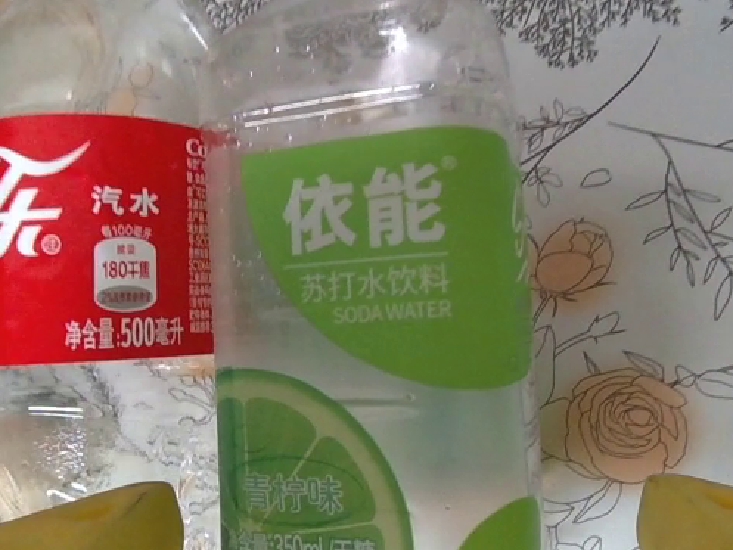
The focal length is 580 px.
Q: Give me the depth of the red-labelled bottle at x=74, y=257. No need to be exact.
A: ~10 centimeters
Q: The spot at pixel x=485, y=322 to the green-labelled bottle at x=369, y=375, how far? No need to be exact.
A: ~2 centimeters
Q: Between the spot at pixel x=599, y=221 and the green-labelled bottle at x=369, y=375, what's closest to the camera?
A: the green-labelled bottle at x=369, y=375
Q: How far is the spot at pixel x=270, y=159 from where the picture was taken? No need to be exact.
A: ~10 centimeters
Q: Measure the straight-line distance from the spot at pixel x=270, y=159 to the red-labelled bottle at x=74, y=257. No need to be exact.
A: ~4 centimeters
